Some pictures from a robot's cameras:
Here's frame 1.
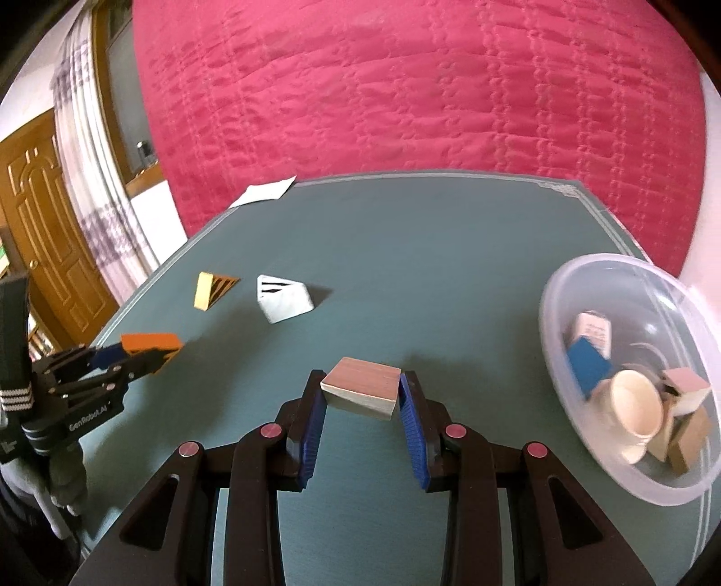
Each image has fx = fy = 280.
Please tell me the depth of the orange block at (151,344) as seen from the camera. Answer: 186 millimetres
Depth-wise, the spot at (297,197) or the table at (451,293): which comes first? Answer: the table at (451,293)
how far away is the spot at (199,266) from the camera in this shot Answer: 375 millimetres
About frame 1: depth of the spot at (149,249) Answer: 1553 millimetres
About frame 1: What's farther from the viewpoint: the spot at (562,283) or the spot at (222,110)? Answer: the spot at (222,110)
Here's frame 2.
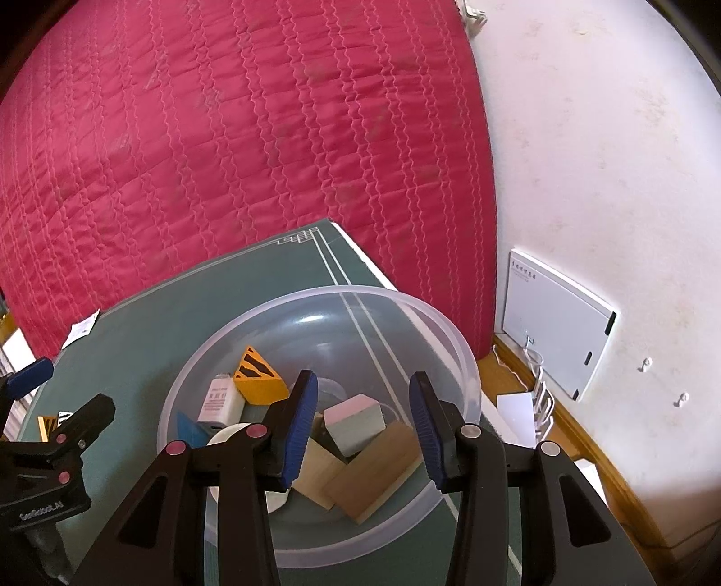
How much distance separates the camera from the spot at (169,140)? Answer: 412 millimetres
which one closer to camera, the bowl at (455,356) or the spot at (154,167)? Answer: the bowl at (455,356)
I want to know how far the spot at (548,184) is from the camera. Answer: 528 millimetres
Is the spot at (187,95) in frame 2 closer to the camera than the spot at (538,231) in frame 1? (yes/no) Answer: no
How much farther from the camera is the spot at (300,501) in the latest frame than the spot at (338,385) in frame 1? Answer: 24 millimetres
